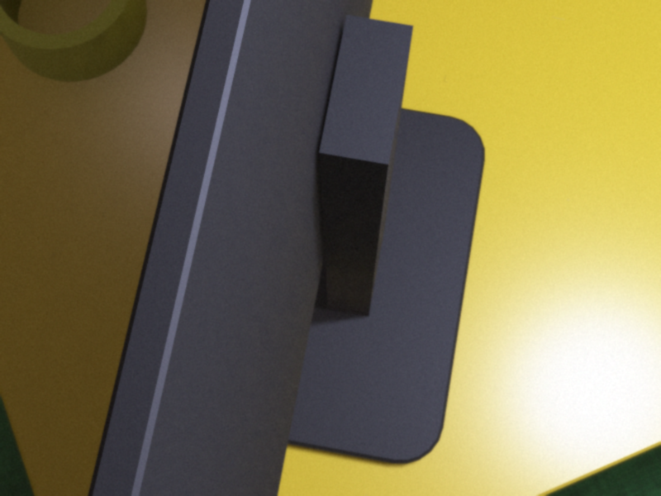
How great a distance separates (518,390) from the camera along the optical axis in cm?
63.3

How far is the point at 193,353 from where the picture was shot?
19.5 centimetres

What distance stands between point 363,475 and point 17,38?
336 millimetres

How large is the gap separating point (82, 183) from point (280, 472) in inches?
10.47

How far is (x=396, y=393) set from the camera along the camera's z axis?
0.623 metres

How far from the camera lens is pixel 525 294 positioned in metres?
0.648

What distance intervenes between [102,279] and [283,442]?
0.223m

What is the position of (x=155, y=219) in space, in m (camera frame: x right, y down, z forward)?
(-0.030, -0.005, 0.179)

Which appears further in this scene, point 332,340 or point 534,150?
point 534,150

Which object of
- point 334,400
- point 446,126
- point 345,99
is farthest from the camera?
point 446,126

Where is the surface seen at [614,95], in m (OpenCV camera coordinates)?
(0.183, -0.098, 0.682)

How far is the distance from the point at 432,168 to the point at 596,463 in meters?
0.203

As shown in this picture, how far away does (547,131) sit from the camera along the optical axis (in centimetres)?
67.6

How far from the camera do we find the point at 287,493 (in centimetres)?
61.8

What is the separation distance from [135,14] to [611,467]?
945 mm

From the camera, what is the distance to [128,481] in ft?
0.548

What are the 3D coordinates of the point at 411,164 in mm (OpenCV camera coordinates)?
(50, -52, 661)

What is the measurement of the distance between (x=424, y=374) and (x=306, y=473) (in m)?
0.090

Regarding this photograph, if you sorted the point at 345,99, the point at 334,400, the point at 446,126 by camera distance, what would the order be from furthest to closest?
the point at 446,126
the point at 334,400
the point at 345,99

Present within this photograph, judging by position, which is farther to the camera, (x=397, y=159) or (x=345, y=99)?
(x=397, y=159)

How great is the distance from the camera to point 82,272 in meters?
0.654

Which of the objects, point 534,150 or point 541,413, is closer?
point 541,413

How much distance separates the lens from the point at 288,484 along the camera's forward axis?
620mm
